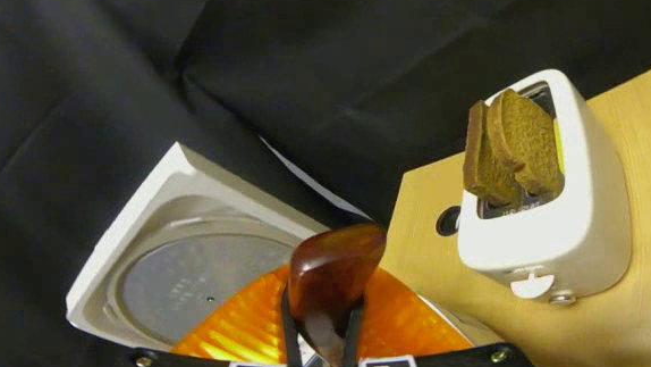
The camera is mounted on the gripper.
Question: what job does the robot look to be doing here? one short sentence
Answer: It seems to be handling a glossy brown object, possibly as part of a toast-making setup.

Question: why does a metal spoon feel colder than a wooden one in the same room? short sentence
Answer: Metal conducts heat away from your hand faster than wood does.

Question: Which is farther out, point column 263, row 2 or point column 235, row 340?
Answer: Point column 263, row 2.

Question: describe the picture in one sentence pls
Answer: An orange-fingered gripper holds a glossy brown object near a white toaster with two brown bread slices on a wooden surface, with a white tray-like item and black fabric to the left.

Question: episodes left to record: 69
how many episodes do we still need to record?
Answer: 69 episodes

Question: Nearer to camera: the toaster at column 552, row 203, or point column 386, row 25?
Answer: The toaster at column 552, row 203.

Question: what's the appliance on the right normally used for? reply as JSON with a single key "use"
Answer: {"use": "toasting bread"}

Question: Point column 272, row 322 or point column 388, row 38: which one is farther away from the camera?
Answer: Point column 388, row 38.

